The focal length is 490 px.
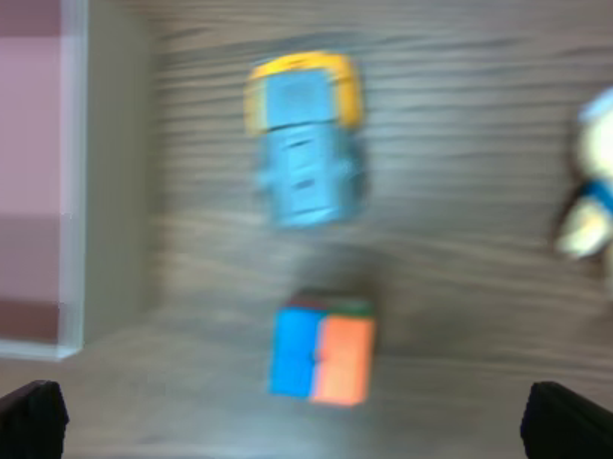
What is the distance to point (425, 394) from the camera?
0.31 m

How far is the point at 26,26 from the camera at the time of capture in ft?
1.00

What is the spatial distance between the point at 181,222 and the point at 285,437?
0.16 metres

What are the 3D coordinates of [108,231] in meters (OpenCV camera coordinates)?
(-0.111, 0.001, 0.267)

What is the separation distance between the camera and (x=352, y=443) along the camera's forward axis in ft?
1.05

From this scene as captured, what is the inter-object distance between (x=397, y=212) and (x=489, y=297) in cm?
7.7

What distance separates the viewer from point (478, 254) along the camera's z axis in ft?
0.99

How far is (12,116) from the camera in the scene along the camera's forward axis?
0.33 meters

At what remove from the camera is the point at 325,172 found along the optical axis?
242 mm

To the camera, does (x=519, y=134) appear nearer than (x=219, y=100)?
Yes

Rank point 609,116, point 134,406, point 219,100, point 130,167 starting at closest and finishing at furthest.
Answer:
point 609,116
point 130,167
point 219,100
point 134,406

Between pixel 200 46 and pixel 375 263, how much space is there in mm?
180

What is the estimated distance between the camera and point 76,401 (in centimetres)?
34.1

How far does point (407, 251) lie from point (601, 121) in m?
0.12

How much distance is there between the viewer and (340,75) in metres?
0.25

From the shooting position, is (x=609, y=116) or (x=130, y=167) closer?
(x=609, y=116)

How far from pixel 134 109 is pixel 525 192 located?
242 mm

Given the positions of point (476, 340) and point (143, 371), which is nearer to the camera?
point (476, 340)

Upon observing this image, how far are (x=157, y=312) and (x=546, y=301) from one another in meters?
0.25

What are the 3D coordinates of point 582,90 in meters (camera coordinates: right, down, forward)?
(0.161, -0.081, 0.288)

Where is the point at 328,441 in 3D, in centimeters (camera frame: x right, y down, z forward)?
(1.5, 14.1, 32.1)

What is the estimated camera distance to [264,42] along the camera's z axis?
12.14 inches

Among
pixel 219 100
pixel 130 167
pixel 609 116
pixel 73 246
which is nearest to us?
pixel 73 246
